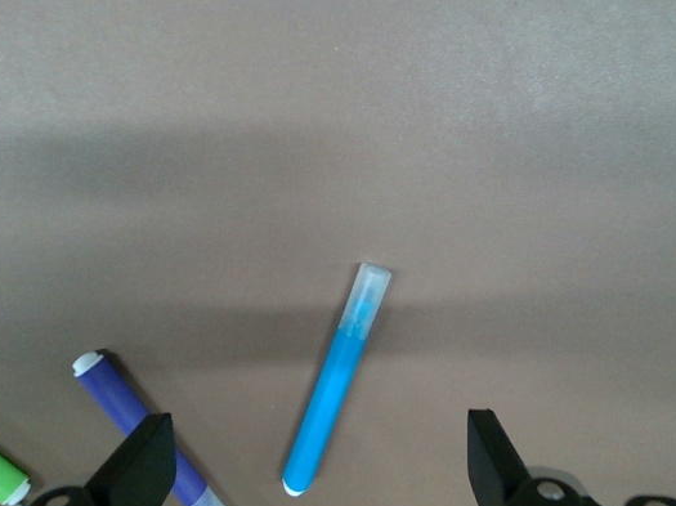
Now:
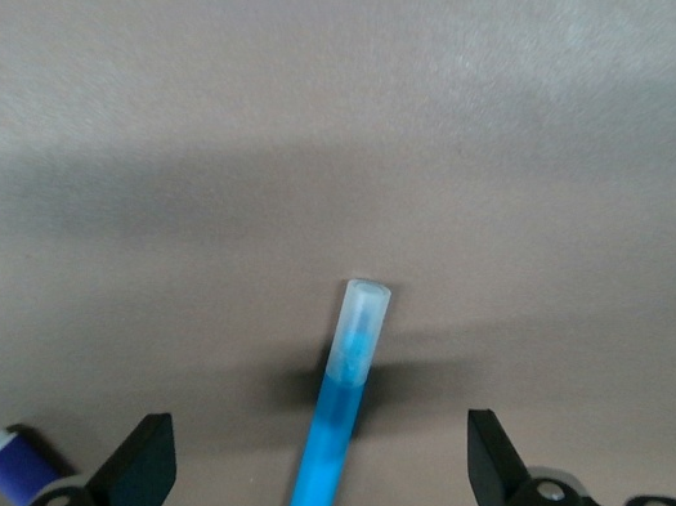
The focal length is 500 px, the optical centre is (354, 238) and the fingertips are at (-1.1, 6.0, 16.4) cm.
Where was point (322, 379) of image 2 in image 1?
[335, 332]
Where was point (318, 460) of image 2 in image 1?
[328, 390]
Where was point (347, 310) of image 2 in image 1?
[358, 284]
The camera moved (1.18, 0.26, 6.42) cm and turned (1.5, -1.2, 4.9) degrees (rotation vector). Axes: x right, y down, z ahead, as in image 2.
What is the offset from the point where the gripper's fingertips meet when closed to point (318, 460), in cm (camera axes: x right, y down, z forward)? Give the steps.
Match in image 1: (328, 390)
Lens distortion: small
Corrected for the turn = (328, 390) rotated by (-1.5, 1.2, -4.9) degrees = (352, 406)
Disparity in y = 406 - 460 = -54 px
Pixels from centre = 406 - 238 = 168 px
Depth = (focal length * move down - pixels from centre * move ahead) / disparity = (500 * 0.26 - 168 * 6.42) / (-54) = (130 - 1078.56) / (-54) = -948.56 / (-54) = 17.6 cm
Right of the camera = (x - centre x) * depth / focal length = (318 - 354) * 17.6 / 500 = -1.3 cm
Down from the camera = (y - centre y) * depth / focal length = (460 - 238) * 17.6 / 500 = 7.8 cm
Offset = (right, down, depth) - fingertips = (-1.3, 7.8, 17.6) - (-1.1, 6.0, 16.4) = (-0.2, 1.8, 1.2) cm
Between the fingers? no
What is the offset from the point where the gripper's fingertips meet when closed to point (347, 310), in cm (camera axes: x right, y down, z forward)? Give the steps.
Match in image 1: (358, 284)
Lens distortion: small
Corrected for the turn = (358, 284) rotated by (-1.5, 1.2, -4.9) degrees = (373, 296)
Disparity in x = 373 - 347 = 26 px
Pixels from centre = 373 - 354 = 19 px
Depth = (focal length * move right - pixels from centre * move ahead) / disparity = (500 * 1.18 - 19 * 6.42) / 26 = (590 - 121.98) / 26 = 468.02 / 26 = 18.0 cm
Right of the camera = (x - centre x) * depth / focal length = (347 - 354) * 18.0 / 500 = -0.3 cm
Down from the camera = (y - centre y) * depth / focal length = (310 - 238) * 18.0 / 500 = 2.6 cm
Offset = (right, down, depth) - fingertips = (-0.3, 2.6, 18.0) - (-1.1, 6.0, 16.4) = (0.8, -3.4, 1.6) cm
Between the fingers? no
